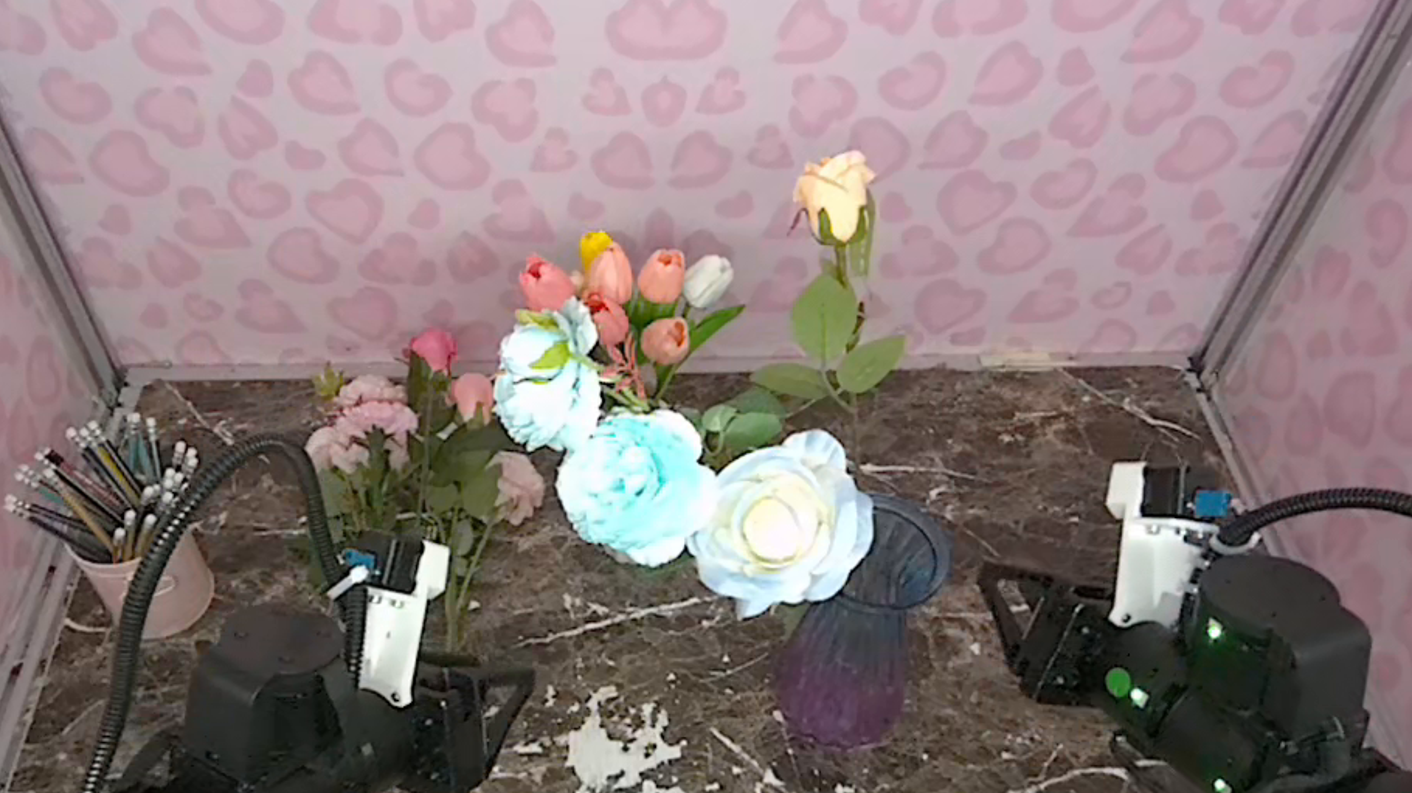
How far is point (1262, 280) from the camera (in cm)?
115.4
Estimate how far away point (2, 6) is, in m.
0.960
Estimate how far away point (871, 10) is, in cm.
97.6
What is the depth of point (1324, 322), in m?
1.097
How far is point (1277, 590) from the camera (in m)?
0.535
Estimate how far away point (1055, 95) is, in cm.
103.1
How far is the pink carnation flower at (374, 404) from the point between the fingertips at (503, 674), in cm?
42.6
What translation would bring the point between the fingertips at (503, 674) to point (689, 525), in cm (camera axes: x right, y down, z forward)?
10.4, -10.1, -15.8
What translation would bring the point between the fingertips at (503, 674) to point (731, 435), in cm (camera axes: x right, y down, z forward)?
12.9, -14.6, -12.0
